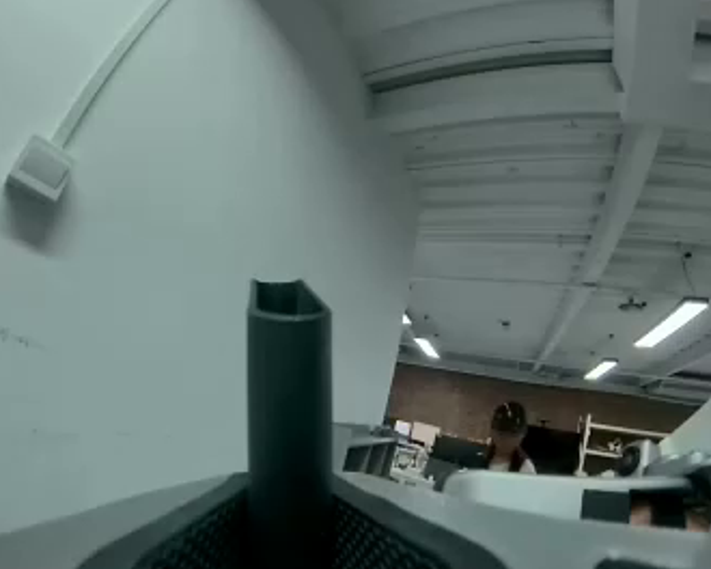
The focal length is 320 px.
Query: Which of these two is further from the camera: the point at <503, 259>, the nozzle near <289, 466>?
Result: the point at <503, 259>
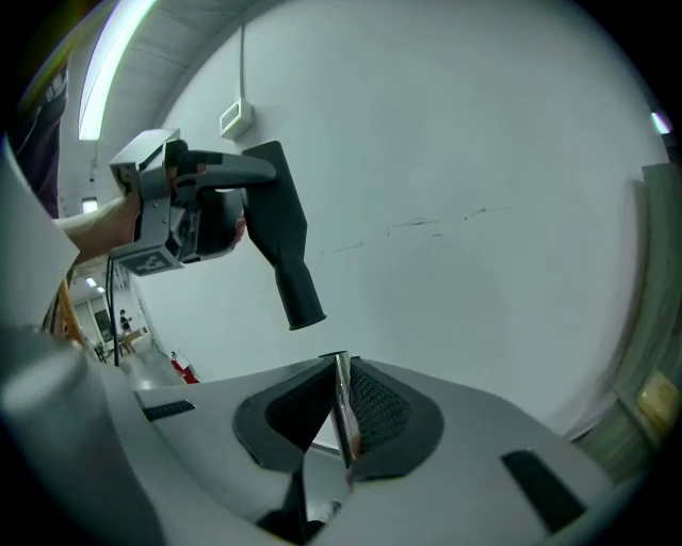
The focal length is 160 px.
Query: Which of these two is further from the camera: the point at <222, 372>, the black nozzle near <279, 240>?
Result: the point at <222, 372>
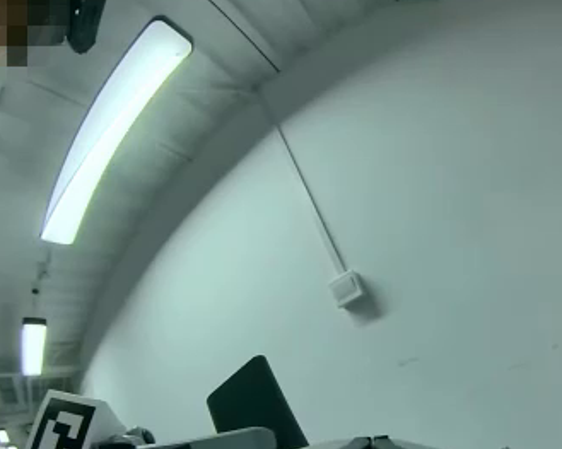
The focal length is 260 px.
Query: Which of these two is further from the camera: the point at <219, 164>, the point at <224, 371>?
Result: the point at <219, 164>
